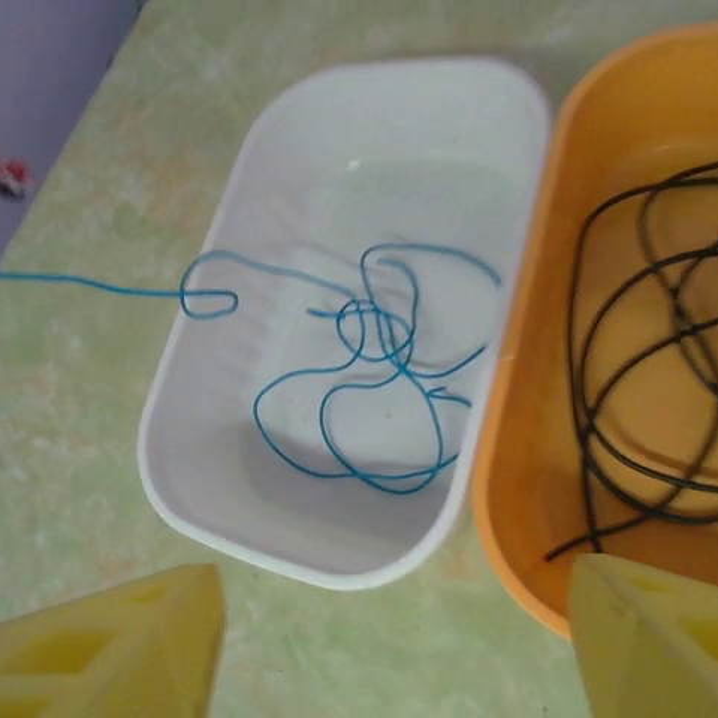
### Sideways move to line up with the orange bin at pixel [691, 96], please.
right: 13.5 centimeters

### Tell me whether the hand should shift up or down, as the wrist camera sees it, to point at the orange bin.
up

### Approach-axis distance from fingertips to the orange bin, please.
roughly 21.5 centimeters

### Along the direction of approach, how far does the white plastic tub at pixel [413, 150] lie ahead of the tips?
roughly 28.6 centimeters

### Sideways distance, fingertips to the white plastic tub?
right: 1.4 centimeters

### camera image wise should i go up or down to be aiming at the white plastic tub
up

